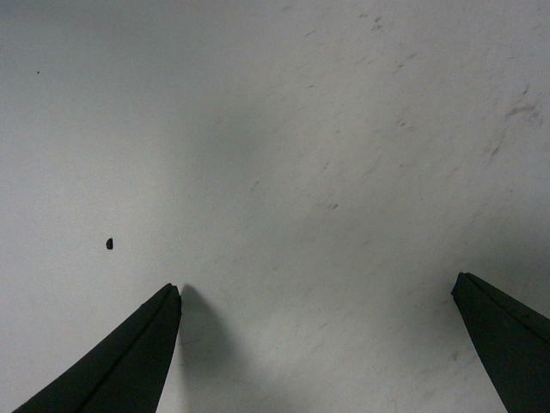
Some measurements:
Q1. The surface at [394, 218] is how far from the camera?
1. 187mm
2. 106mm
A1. 2.

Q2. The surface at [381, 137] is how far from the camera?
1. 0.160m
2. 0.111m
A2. 2.

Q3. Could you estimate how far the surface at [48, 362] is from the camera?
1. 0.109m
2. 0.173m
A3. 1.

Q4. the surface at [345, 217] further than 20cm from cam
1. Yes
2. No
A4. 2.

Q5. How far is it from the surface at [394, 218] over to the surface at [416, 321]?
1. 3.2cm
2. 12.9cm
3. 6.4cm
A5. 1.

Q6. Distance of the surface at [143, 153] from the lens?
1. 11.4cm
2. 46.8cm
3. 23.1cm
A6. 1.

